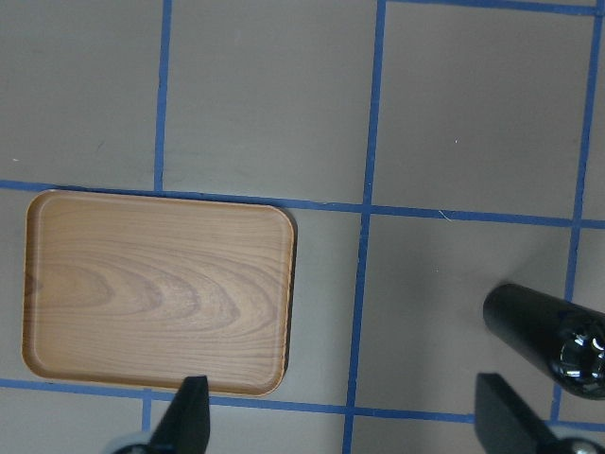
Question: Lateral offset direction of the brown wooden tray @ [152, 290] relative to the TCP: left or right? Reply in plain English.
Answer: For alignment with the brown wooden tray, the direction of travel is left.

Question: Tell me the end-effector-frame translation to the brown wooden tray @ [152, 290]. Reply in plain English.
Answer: Using the gripper's own axes, the move from the fingertips to the brown wooden tray @ [152, 290] is 19.5 centimeters left, 5.6 centimeters down and 35.1 centimeters forward.

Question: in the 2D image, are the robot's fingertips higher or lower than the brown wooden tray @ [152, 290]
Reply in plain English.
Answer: The robot's fingertips are lower in the 2D image.

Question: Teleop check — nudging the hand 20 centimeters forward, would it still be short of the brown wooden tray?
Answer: yep

